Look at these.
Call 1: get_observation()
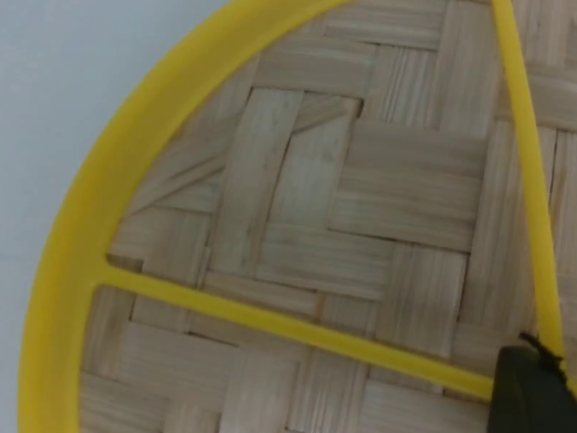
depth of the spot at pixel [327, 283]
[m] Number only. 0.140
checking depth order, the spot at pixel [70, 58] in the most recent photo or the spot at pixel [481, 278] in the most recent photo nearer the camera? spot at pixel [481, 278] in the most recent photo
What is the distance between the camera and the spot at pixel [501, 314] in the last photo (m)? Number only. 0.131
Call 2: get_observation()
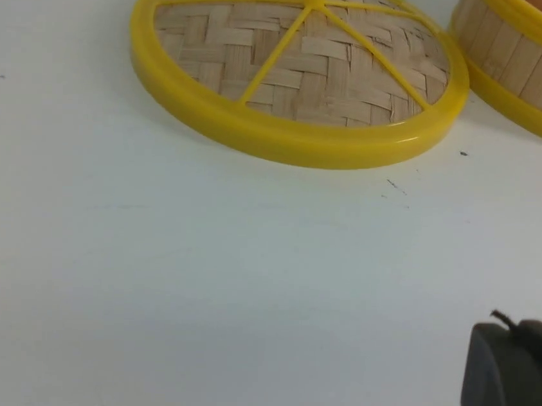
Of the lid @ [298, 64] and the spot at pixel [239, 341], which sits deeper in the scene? lid @ [298, 64]
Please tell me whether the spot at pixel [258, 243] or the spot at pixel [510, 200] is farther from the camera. spot at pixel [510, 200]
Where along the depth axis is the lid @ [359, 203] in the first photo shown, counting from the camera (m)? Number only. 0.142
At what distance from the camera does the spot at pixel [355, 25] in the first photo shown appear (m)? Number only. 0.156
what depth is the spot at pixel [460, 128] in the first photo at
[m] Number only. 0.143
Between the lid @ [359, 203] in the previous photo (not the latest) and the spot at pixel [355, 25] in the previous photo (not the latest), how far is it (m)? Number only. 0.045
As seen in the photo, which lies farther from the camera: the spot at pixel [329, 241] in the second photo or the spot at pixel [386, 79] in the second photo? spot at pixel [386, 79] in the second photo
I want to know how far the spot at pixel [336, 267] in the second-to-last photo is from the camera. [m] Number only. 0.140
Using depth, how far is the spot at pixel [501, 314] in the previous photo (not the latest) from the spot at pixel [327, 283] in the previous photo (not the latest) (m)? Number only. 0.037
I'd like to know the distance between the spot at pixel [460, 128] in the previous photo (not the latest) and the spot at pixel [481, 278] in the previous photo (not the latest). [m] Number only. 0.034
